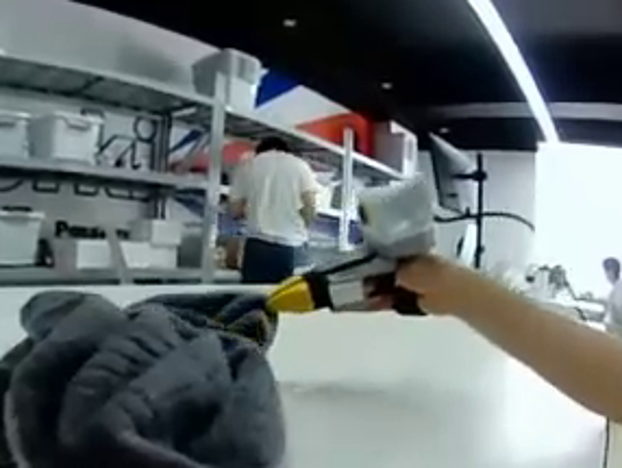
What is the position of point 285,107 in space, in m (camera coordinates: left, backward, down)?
(0.219, -4.614, -1.307)

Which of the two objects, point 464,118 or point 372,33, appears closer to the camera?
point 372,33

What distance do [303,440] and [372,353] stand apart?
34.4 cm

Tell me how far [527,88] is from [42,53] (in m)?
4.152

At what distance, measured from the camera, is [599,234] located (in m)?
5.184

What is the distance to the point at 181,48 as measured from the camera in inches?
138.23

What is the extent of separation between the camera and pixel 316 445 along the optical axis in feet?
1.050

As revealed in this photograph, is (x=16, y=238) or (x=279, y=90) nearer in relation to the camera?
(x=16, y=238)

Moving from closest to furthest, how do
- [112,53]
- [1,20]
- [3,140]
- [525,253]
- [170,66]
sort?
[3,140], [1,20], [112,53], [170,66], [525,253]

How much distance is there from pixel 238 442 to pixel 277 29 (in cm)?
404.3

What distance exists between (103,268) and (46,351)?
233.3 cm

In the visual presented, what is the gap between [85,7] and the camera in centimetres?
279.5

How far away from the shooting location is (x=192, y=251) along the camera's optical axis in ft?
9.614

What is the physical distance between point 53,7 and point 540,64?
4.482m

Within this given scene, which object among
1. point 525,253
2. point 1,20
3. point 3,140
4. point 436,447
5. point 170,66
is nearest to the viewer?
point 436,447

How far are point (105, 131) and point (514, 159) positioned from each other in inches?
209.78

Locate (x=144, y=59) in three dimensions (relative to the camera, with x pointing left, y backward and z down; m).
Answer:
(1.207, -3.202, -1.393)

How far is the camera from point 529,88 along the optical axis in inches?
157.20

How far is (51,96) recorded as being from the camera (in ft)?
8.367

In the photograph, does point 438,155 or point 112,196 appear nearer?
point 438,155

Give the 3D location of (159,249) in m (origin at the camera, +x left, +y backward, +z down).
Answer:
(0.922, -2.691, 0.083)

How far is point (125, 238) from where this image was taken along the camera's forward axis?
3.014 metres

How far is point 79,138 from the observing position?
82.74 inches
